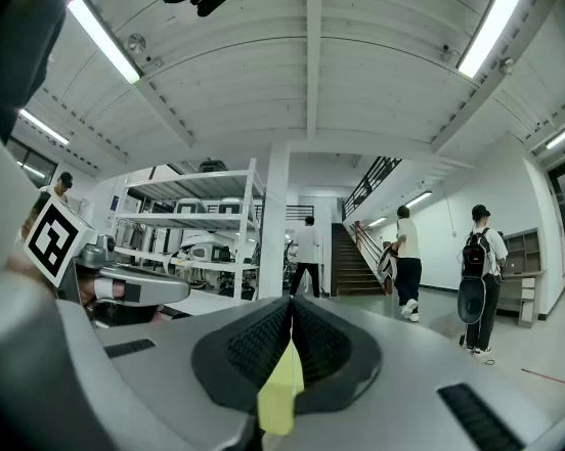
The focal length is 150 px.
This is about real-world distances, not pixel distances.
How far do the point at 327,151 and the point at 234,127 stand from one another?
1.392 meters

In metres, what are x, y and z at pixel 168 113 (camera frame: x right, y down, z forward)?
(-1.571, -1.496, 1.549)

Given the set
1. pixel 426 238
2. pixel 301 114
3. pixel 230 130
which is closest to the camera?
pixel 301 114

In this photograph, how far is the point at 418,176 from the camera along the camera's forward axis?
2363 millimetres

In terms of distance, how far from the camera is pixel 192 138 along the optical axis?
7.047 feet

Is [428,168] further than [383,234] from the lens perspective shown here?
No

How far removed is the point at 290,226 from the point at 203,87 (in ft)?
20.764

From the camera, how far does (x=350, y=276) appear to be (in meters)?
3.764

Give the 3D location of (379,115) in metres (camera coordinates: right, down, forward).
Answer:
(1.224, -1.417, 1.501)

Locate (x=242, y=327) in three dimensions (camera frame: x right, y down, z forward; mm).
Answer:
(-19, 48, 65)

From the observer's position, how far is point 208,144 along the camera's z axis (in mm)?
2185

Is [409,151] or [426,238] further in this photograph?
[426,238]

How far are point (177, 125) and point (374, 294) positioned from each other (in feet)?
16.456

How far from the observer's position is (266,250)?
5.297ft

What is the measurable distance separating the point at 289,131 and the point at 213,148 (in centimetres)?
120.1

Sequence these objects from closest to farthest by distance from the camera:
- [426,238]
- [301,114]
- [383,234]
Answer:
[301,114] → [426,238] → [383,234]

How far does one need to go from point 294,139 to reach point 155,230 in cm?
652.0

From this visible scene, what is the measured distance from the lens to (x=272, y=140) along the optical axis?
192.9 centimetres

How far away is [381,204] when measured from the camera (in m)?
3.914

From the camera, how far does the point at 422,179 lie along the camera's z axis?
2.597 meters

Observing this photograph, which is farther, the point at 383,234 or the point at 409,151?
the point at 383,234

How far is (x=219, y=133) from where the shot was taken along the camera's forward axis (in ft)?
6.863

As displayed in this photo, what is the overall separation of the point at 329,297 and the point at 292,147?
3.007m
